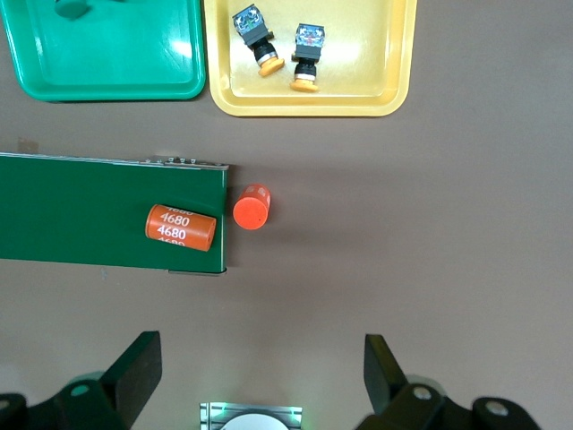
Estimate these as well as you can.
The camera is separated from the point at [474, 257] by 56.4 cm.
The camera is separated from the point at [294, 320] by 60.4 cm.
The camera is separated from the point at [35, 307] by 60.0 cm.
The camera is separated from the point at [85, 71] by 47.9 cm.
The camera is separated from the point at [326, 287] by 58.3 cm.
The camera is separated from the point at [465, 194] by 53.2 cm.
